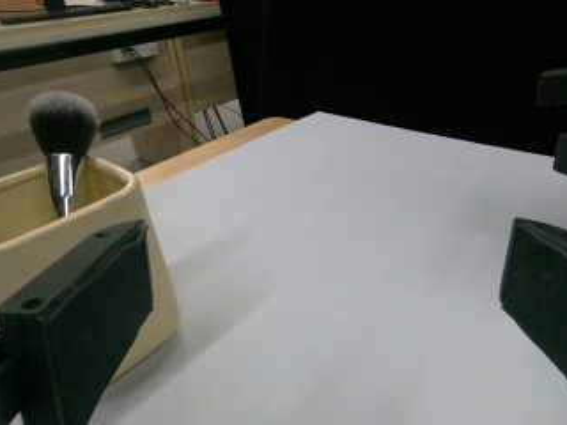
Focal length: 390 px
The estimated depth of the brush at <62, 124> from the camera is 0.21 meters.
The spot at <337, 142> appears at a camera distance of 0.50 meters.
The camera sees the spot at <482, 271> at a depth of 0.28 meters.
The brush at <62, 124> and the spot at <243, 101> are 1.29 meters apart.
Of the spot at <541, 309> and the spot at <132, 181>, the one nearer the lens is the spot at <541, 309>.
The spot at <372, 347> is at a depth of 0.23 meters.
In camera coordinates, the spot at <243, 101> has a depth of 1.44 meters.
